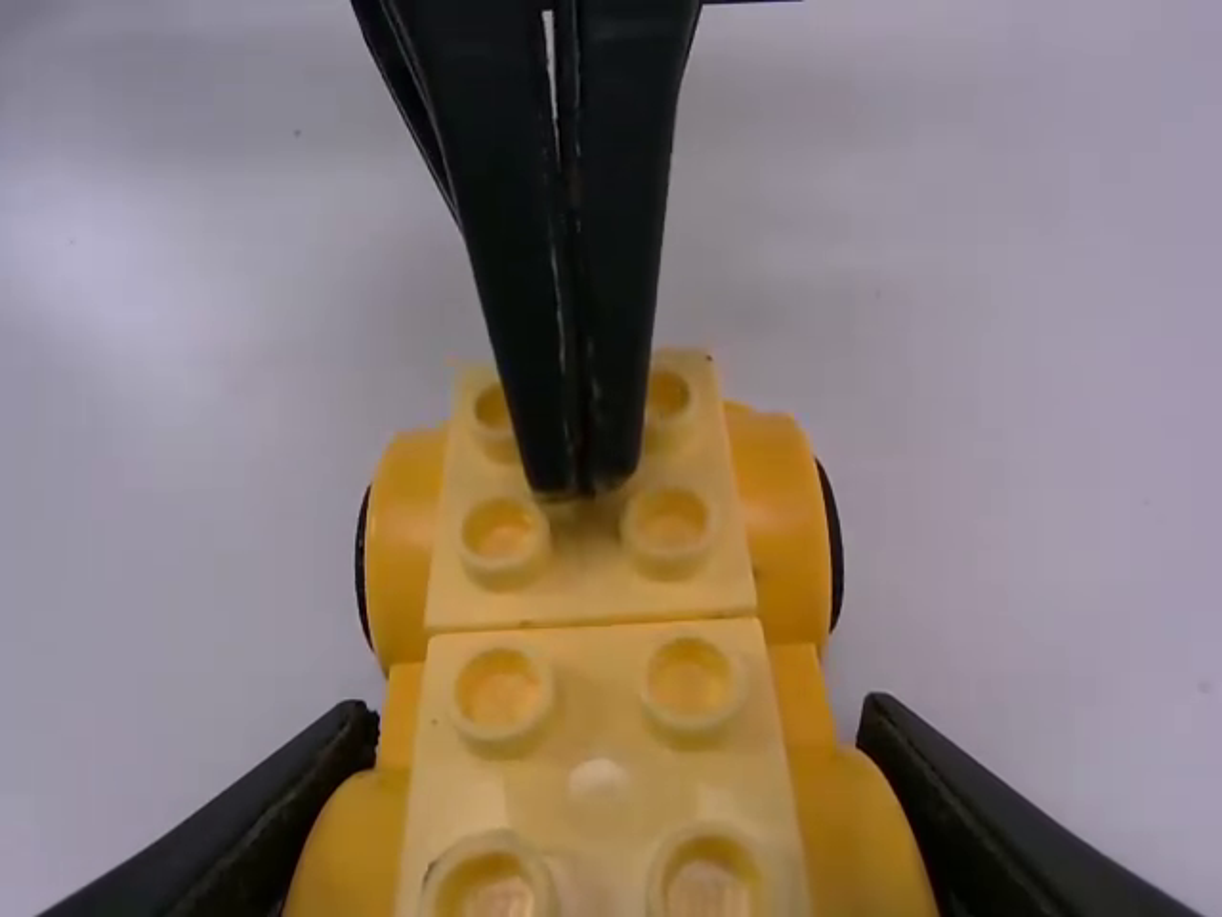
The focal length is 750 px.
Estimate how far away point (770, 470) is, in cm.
8.9
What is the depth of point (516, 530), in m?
0.078
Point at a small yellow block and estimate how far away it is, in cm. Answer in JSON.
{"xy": [600, 774], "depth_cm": 6.2}
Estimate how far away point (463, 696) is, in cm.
6.7
